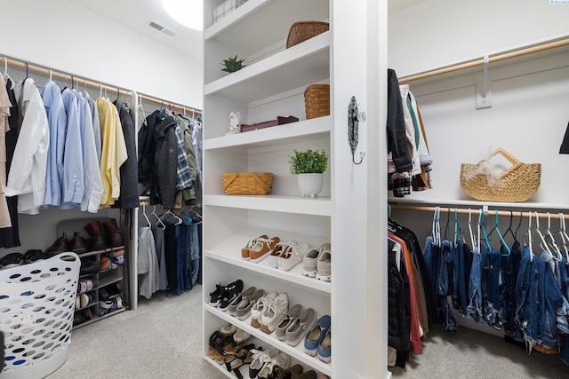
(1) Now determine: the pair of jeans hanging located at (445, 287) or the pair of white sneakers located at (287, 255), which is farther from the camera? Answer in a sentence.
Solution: I think the pair of jeans hanging.
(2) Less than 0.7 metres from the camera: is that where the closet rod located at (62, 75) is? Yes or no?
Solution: No.
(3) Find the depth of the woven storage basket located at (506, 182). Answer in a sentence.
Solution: The depth is 1.60 metres.
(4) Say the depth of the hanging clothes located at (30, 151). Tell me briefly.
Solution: 1.56 metres, roughly.
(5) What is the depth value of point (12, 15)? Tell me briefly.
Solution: Close to 1.88 metres.
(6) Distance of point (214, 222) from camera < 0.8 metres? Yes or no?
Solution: No.
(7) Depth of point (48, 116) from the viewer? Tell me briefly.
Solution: Somewhere near 1.69 metres.
